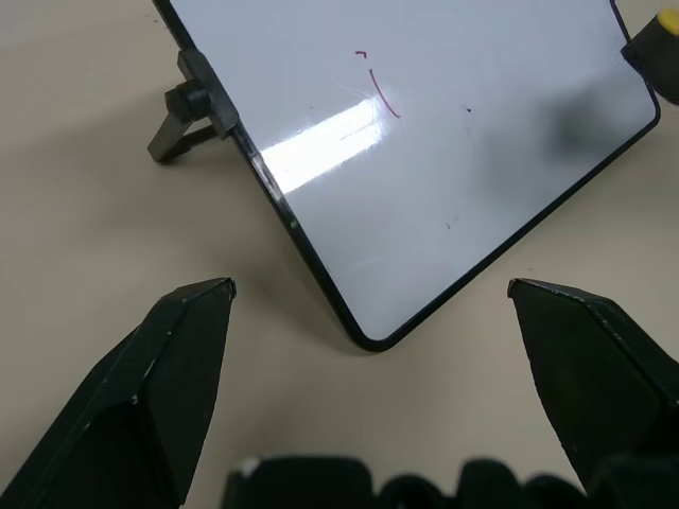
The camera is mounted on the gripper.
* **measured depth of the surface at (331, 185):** 165 millimetres.
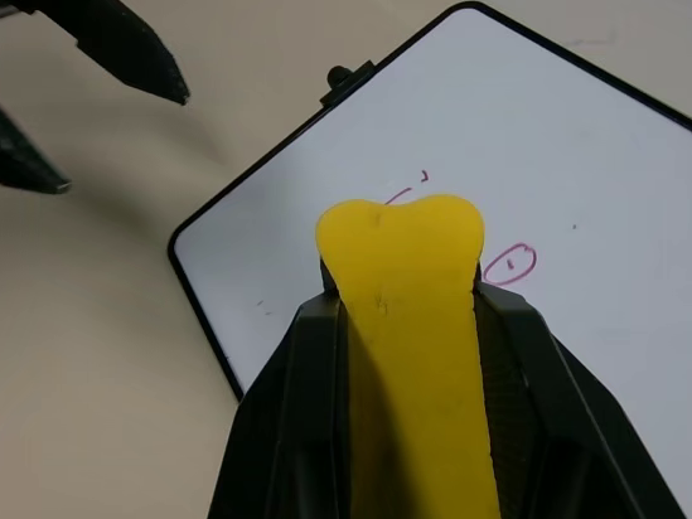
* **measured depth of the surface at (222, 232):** 233 millimetres.
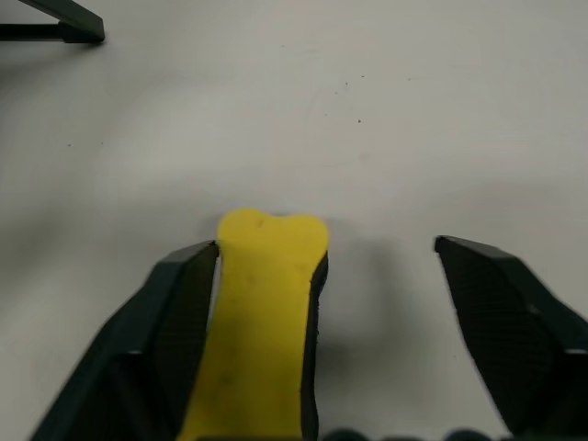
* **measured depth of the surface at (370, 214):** 130 millimetres.
